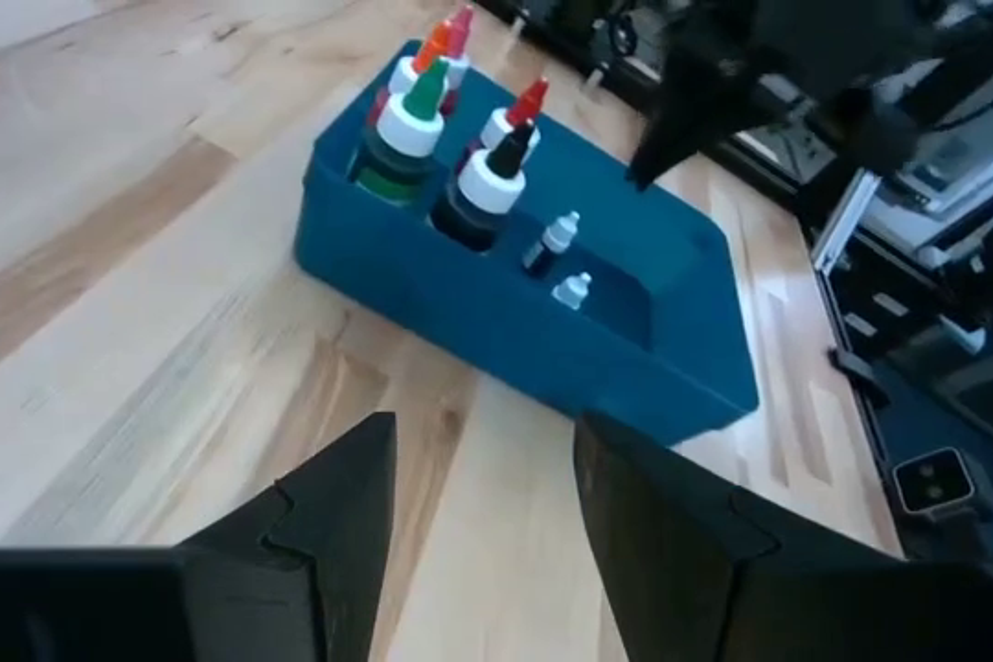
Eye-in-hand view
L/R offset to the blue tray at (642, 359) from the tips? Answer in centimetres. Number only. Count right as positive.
8.8

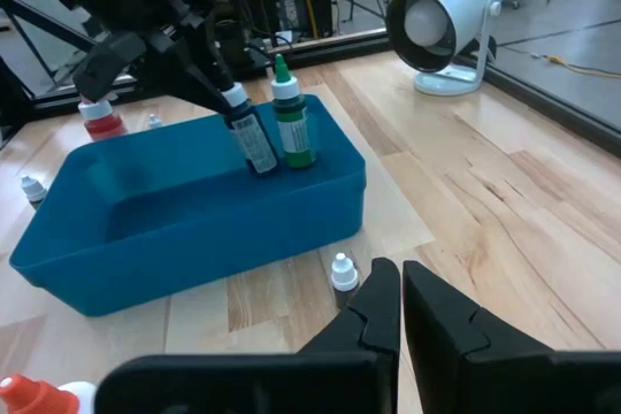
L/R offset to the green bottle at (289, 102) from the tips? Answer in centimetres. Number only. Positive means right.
-8.6

